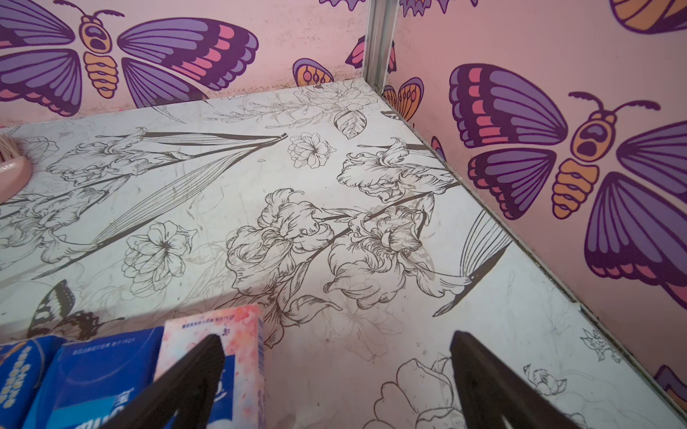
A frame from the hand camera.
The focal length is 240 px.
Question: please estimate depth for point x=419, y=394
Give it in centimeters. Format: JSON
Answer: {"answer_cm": 14.7}

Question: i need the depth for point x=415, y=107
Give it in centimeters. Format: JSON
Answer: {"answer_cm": 39.2}

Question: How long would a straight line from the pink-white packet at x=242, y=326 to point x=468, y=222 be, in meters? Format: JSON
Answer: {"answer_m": 0.209}

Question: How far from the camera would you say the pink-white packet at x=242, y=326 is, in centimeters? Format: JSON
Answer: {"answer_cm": 14.0}

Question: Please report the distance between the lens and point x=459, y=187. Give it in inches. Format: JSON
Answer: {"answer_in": 10.2}

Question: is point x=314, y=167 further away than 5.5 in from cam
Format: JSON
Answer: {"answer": true}

